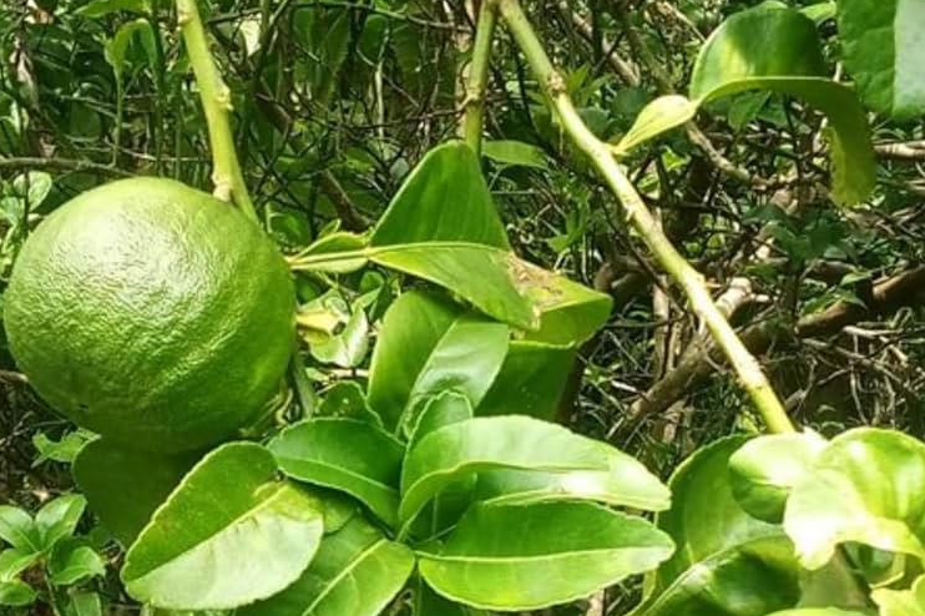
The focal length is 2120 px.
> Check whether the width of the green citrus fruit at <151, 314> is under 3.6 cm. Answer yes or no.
no
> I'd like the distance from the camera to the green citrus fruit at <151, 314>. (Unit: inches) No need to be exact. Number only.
24
